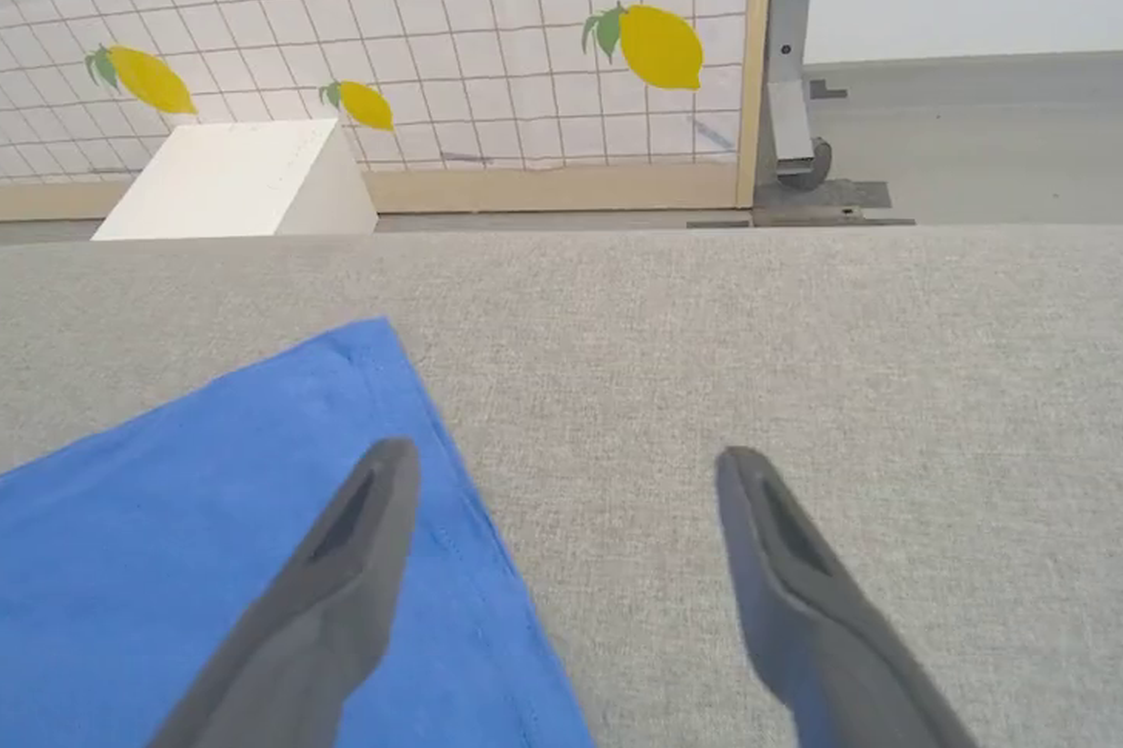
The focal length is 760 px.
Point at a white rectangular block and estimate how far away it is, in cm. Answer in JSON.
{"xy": [239, 178], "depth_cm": 84.2}
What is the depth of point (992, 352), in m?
0.28
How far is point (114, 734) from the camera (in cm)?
23.2
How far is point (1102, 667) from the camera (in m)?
0.21
